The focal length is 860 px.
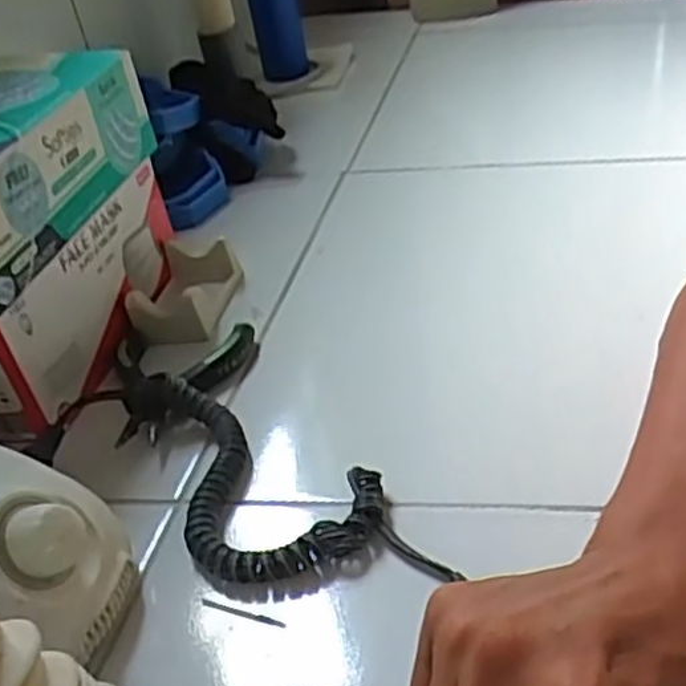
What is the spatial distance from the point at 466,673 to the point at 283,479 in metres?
0.805

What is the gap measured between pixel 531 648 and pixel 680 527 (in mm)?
92

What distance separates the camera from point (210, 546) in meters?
0.393

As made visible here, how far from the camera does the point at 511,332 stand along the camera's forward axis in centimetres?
98.8

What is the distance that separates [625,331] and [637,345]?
4.1cm

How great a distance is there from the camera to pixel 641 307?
3.379ft

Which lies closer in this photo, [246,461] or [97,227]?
[246,461]

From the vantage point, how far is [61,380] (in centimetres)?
50.7

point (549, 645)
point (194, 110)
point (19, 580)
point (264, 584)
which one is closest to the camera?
point (549, 645)

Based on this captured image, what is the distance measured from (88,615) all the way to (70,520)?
4.0cm

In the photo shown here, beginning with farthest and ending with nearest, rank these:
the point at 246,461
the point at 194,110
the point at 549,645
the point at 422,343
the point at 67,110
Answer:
the point at 422,343 > the point at 194,110 > the point at 67,110 > the point at 246,461 > the point at 549,645

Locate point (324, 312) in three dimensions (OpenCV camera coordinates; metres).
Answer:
(-0.015, -0.026, 0.866)

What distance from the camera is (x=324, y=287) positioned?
835 mm

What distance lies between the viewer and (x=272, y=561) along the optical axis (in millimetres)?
379

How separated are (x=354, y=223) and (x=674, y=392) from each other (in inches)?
18.36

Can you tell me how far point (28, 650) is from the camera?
0.581ft

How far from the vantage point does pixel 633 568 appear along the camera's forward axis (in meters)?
0.260

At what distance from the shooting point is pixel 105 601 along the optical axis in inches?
14.21

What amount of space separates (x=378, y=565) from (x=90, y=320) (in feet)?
0.829

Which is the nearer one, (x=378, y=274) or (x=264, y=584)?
(x=264, y=584)

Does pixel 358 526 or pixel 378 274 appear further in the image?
pixel 378 274

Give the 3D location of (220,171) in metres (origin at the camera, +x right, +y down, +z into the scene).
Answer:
(-0.096, -0.135, 0.748)

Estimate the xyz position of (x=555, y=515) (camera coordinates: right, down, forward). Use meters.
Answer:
(0.099, 0.081, 0.386)
